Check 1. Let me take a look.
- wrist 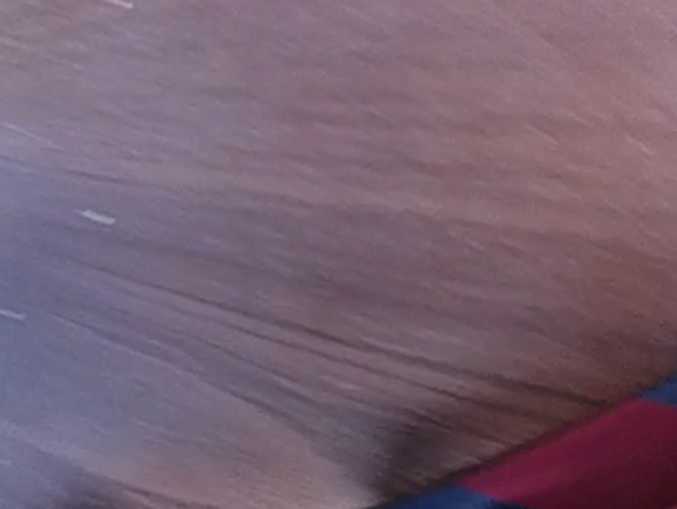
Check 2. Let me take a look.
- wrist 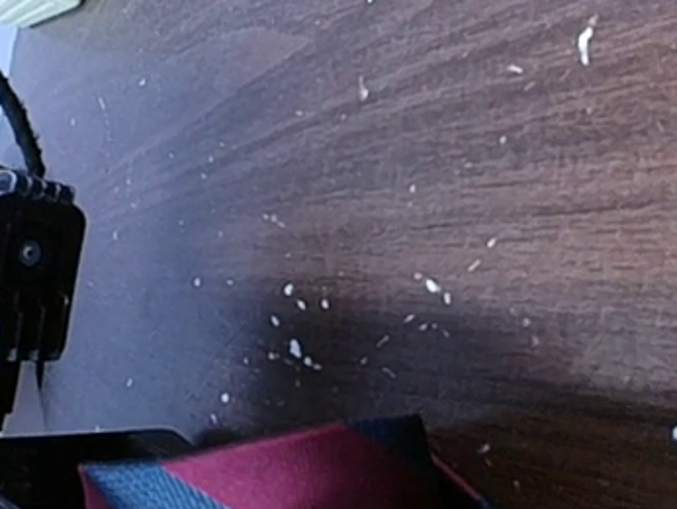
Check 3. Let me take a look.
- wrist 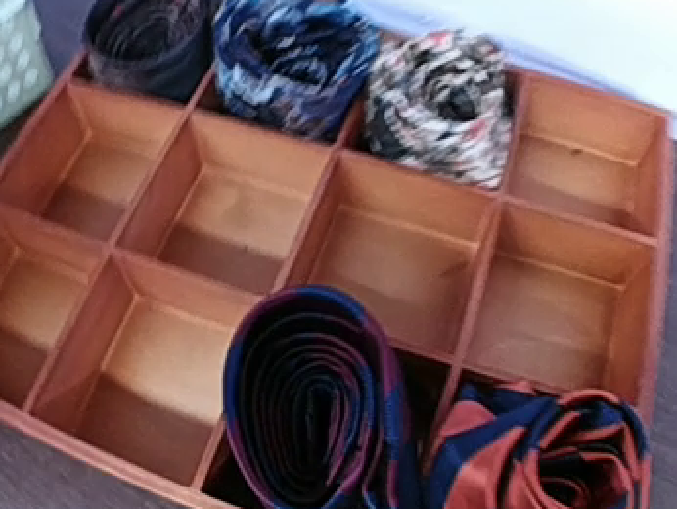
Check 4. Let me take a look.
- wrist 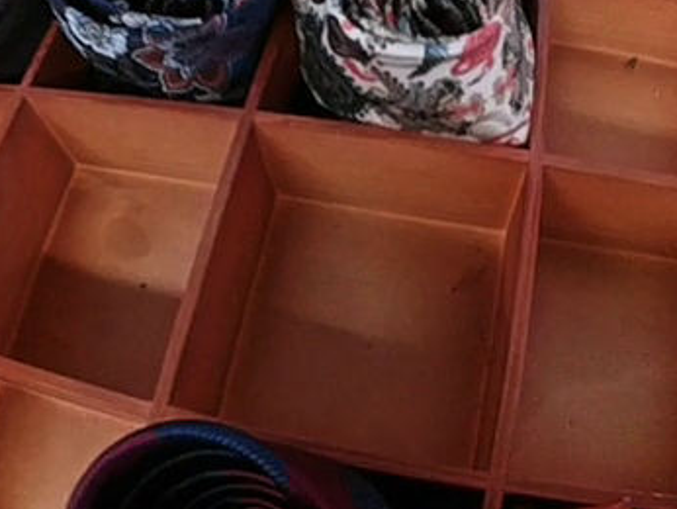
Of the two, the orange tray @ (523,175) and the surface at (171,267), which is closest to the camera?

Pretty sure it's the orange tray @ (523,175).

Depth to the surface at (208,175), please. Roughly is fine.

The depth is 22cm.

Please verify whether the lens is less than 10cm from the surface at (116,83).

no

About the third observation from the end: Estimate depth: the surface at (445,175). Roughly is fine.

The depth is 13cm.

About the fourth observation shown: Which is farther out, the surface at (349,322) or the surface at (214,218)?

The surface at (349,322) is further away.

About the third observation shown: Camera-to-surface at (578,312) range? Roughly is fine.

Approximately 33cm.

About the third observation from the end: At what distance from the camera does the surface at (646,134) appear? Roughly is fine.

Roughly 10cm.

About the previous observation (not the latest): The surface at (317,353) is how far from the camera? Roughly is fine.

Close to 25cm.

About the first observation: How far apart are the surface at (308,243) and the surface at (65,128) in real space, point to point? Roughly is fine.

9cm or so.

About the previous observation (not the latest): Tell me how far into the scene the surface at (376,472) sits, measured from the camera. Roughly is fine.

It's roughly 23cm from the lens.

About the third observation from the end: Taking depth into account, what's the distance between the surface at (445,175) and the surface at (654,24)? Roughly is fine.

The distance is about 5cm.

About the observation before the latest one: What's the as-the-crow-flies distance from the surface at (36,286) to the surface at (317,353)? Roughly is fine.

18cm or so.

